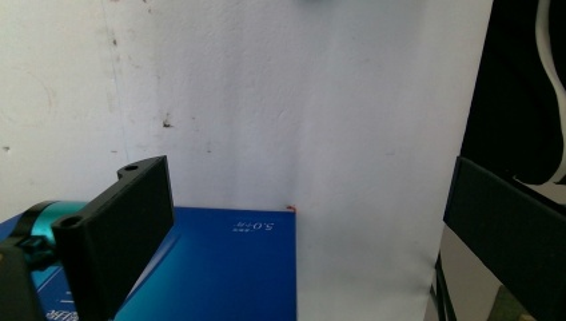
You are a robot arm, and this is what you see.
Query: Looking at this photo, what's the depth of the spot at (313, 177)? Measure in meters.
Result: Approximately 0.262 m
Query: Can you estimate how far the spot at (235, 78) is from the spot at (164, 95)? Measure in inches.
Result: Approximately 2.5 in
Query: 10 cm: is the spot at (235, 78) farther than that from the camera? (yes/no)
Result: Yes
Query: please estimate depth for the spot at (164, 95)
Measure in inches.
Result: Approximately 9.6 in
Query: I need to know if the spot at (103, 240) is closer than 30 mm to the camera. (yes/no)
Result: No
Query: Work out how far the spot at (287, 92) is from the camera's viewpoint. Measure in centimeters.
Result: Approximately 24.0 cm
